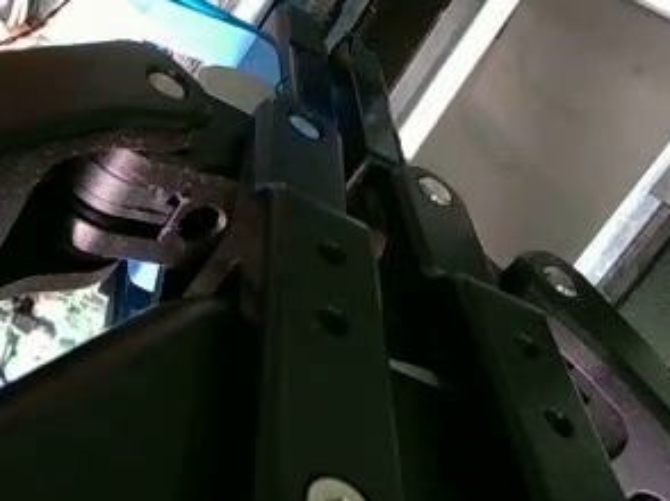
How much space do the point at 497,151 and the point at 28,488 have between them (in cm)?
22.4

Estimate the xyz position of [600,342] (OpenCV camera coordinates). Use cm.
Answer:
(3.2, 1.1, 11.6)

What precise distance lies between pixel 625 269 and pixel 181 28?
0.308 feet

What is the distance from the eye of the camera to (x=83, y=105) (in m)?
0.098

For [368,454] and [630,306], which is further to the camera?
[630,306]

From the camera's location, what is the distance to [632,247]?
175 mm

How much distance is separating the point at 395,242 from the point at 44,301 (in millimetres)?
243

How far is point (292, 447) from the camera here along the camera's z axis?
71 mm

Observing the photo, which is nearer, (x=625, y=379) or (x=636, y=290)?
(x=625, y=379)

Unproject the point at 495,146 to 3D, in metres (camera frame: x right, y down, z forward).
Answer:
(0.048, -0.032, 0.275)

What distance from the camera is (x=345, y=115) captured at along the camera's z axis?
0.137 metres

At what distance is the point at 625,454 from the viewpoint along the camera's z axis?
0.112m

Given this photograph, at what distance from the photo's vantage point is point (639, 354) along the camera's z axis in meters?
0.118

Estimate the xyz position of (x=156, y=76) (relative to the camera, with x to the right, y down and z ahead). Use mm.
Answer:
(-23, -22, 111)

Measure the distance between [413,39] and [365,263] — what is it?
8.1cm

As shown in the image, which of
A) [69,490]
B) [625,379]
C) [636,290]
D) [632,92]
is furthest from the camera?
[632,92]

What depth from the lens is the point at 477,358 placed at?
0.095 metres

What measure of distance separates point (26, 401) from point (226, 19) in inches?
3.56

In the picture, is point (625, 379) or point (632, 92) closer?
point (625, 379)

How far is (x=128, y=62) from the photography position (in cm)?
11.0

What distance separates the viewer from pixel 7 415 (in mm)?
70

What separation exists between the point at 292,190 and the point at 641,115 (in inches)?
4.47

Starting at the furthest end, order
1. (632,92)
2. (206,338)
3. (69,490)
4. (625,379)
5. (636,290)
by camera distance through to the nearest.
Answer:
(632,92) → (636,290) → (625,379) → (206,338) → (69,490)
